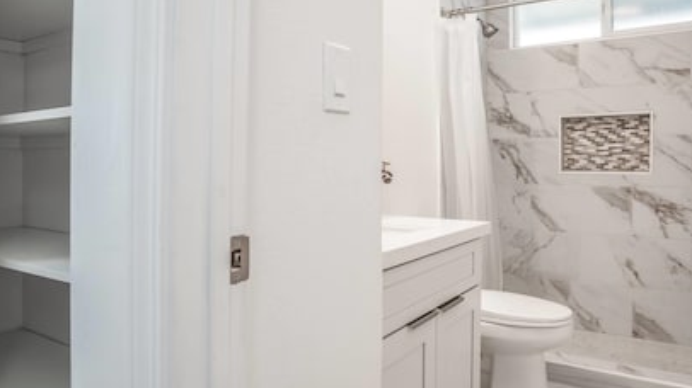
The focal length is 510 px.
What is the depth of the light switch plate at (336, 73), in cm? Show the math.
Opposite edges: (336, 42), (336, 113)
Real size ≈ 13.3 cm
Size in pixels = 113 - 42 = 71 px
Depth = focal length * real size / size in pixels = 510 * 13.3 / 71 = 95.5 cm
